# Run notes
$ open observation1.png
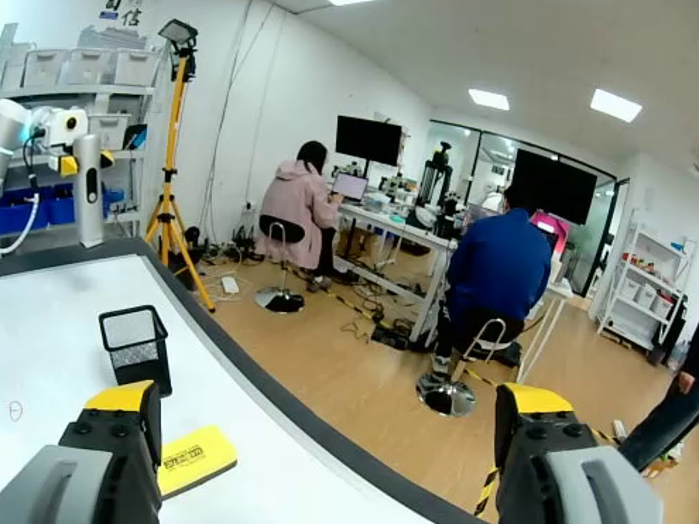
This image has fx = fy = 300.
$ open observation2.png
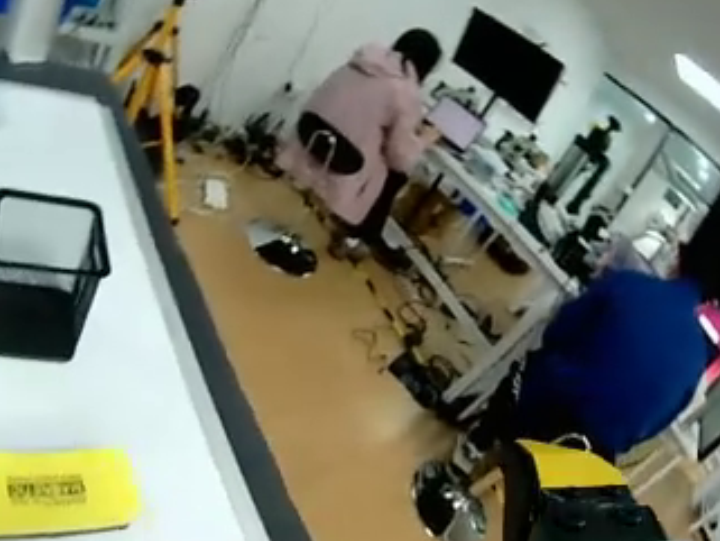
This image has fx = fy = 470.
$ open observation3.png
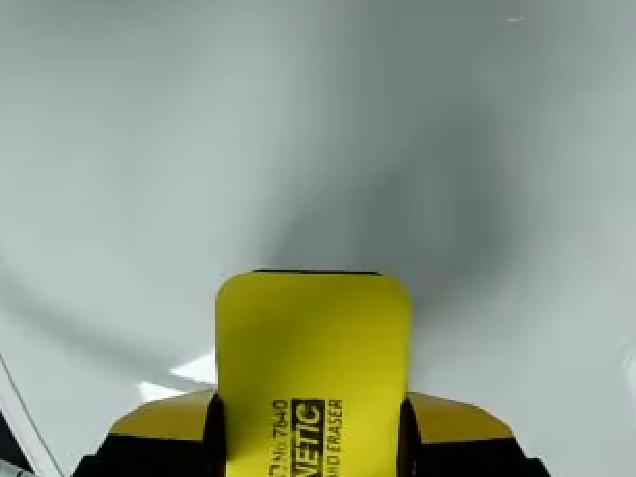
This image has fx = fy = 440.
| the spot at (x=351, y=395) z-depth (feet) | 0.3 |
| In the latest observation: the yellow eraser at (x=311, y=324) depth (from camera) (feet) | 0.3 |
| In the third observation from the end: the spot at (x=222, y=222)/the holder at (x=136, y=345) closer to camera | holder at (x=136, y=345) |
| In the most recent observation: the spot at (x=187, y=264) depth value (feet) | 0.5 |
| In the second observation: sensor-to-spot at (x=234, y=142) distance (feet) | 8.8 |
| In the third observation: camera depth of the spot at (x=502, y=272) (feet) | 0.6 |
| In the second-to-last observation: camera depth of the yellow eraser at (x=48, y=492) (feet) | 0.7 |
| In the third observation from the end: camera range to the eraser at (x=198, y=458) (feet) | 0.7 |
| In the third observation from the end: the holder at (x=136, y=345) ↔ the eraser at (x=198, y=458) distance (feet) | 0.4 |
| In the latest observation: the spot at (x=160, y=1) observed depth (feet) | 0.5 |
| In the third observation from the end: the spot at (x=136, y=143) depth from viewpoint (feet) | 4.7 |
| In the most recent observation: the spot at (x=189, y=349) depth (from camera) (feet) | 0.5 |
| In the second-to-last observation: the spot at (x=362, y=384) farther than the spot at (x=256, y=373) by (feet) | 0.9 |
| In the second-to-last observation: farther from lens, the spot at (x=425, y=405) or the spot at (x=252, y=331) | spot at (x=425, y=405) |
